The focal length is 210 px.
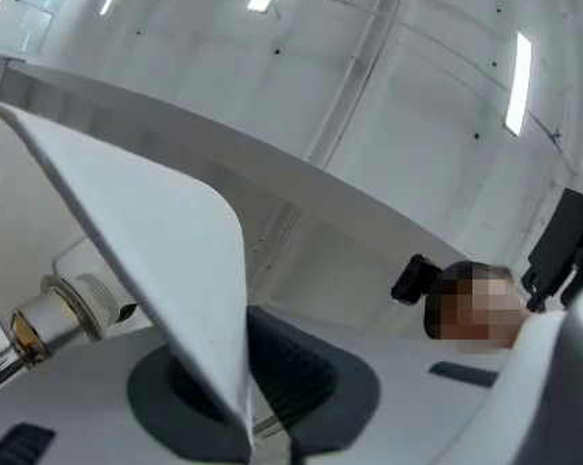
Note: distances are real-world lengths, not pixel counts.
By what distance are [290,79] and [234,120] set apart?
0.89m

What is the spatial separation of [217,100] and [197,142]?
189.6cm

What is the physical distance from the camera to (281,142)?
2.33 metres

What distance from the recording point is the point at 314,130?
222.6cm

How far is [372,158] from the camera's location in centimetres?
213.9

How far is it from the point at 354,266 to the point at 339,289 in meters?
0.33

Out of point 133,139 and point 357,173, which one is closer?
point 357,173

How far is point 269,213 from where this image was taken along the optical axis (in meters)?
2.44

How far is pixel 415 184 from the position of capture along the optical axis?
7.079ft

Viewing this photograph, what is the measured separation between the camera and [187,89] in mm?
2355

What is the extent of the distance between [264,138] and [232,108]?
64.4 centimetres

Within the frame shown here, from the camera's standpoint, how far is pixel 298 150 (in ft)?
7.58

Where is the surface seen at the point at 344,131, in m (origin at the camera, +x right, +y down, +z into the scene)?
(0.605, -1.053, 2.088)

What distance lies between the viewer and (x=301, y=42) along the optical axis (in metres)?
2.02

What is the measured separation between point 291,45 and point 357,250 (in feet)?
8.66

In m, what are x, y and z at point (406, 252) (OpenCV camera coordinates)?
(0.581, 0.110, 1.040)

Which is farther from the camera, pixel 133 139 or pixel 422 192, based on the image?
pixel 133 139

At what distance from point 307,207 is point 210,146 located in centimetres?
63.6

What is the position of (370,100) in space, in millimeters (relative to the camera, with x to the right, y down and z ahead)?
(919, -1376, 1981)

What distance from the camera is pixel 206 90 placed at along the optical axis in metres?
2.33
